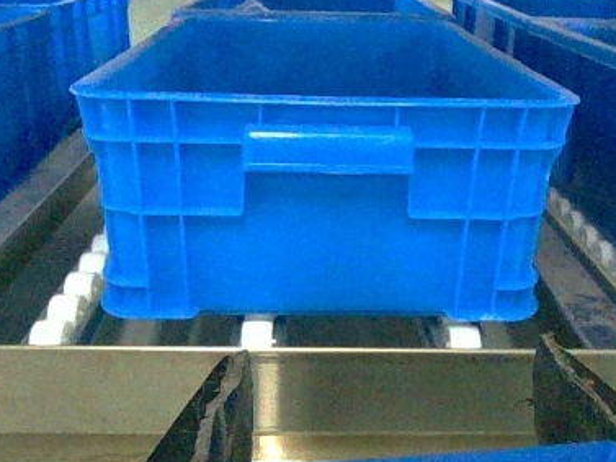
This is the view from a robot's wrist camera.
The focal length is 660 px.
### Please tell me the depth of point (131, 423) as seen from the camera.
43.8 cm

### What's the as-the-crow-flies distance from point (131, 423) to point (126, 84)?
24.4 cm

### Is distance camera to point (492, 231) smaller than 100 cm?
yes

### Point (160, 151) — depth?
41.4 cm

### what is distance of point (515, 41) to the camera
83.7 cm

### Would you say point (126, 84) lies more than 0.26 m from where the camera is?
yes

